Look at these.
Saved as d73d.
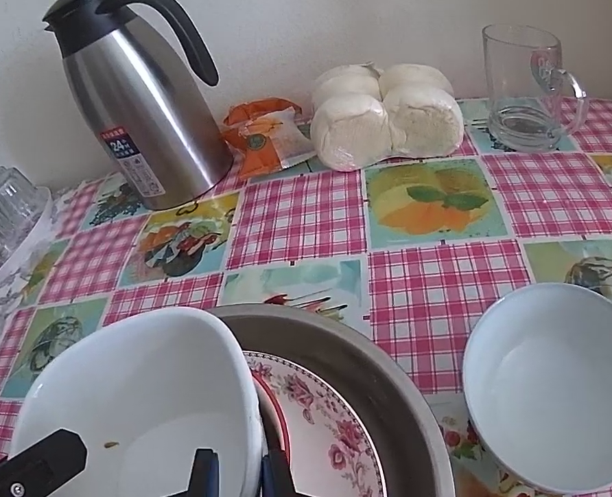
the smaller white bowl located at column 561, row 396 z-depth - 7.6 inches.
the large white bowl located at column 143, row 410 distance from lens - 6.5 inches.
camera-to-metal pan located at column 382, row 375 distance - 7.5 inches.
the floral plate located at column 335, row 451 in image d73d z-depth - 7.4 inches.
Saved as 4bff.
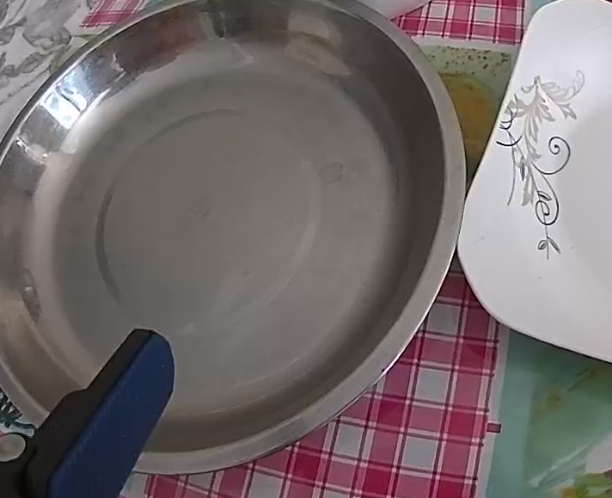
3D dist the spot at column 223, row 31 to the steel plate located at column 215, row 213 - 4.1 inches.
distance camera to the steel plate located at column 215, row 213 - 9.4 inches.
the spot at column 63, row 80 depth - 10.2 inches.
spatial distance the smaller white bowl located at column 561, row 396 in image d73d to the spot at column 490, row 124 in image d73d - 12.2 inches.
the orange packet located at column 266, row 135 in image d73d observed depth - 17.1 inches.
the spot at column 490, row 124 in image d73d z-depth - 16.2 inches.
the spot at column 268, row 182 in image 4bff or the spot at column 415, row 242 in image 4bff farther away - The spot at column 268, row 182 in image 4bff.
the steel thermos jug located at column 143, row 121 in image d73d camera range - 15.7 inches.
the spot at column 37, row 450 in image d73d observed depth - 4.5 inches.
